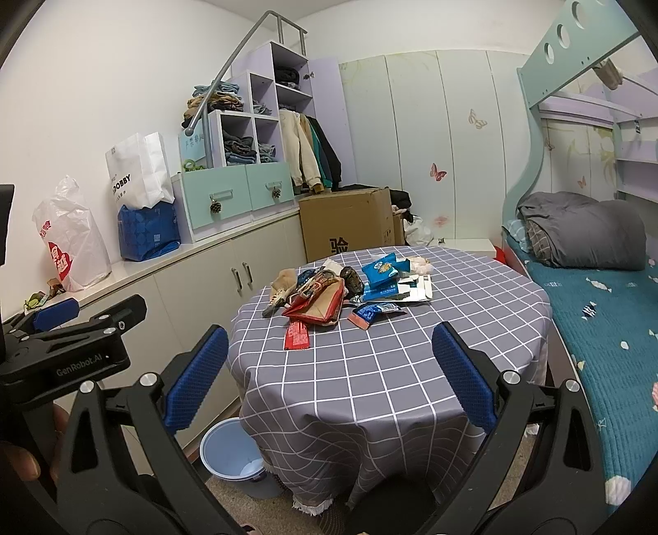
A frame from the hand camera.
Q1. depth of the grey checked cloth @ 370,362
Give it in inches. Roughly is fine.
A1. 12 inches

Q2. Which lies at a shorter distance from the camera: the point at 337,209 or the point at 170,187?
A2. the point at 170,187

Q3. Do you have the flat red wrapper in sight? Return a boolean.
A3. true

Q4. how far apart the point at 195,370 and the light blue bin @ 232,452
Give it in inches. Roughly is fine.
A4. 37 inches

Q5. Is a cardboard box in the frame? Return a boolean.
A5. true

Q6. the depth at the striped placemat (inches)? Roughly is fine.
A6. not in the image

